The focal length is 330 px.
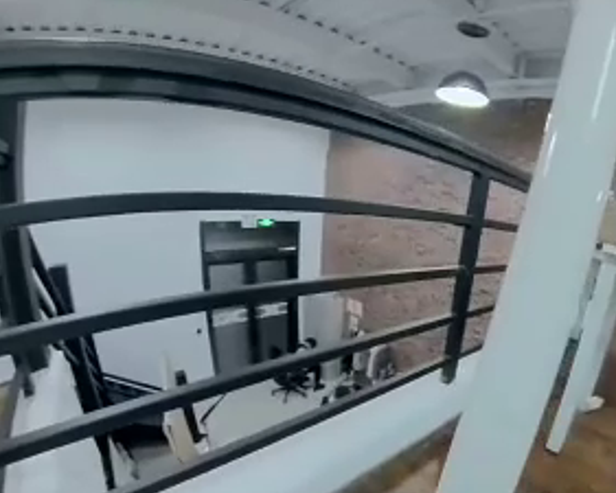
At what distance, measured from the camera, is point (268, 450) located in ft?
2.687

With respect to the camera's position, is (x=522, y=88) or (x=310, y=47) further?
(x=310, y=47)

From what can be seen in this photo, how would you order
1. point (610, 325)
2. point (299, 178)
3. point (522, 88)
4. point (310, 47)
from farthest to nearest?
point (299, 178) → point (310, 47) → point (522, 88) → point (610, 325)

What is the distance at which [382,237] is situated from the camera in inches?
219.19

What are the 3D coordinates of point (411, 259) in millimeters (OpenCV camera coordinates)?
(1570, 165, 5043)

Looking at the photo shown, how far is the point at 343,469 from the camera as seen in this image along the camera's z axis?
791 millimetres

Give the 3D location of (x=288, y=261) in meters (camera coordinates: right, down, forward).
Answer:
(-0.384, 0.291, 6.756)

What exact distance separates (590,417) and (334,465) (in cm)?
116.8

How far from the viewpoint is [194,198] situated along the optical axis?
0.598 metres

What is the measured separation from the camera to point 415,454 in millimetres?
885

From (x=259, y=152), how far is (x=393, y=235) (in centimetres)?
257.0

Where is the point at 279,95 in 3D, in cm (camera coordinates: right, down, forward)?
(-6.1, -27.2, 63.1)

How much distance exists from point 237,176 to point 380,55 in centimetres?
274.4

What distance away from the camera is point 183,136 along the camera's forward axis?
5064 millimetres

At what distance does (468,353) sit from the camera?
3.930 feet

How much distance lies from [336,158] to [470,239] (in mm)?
5740

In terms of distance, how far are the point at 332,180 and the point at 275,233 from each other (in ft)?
4.828

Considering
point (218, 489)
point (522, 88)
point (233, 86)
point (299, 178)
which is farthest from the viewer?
point (299, 178)

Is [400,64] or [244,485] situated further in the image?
[400,64]

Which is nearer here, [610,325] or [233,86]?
[233,86]

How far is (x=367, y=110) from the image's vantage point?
28.23 inches

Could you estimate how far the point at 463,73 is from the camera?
9.047ft

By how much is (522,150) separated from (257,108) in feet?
12.999
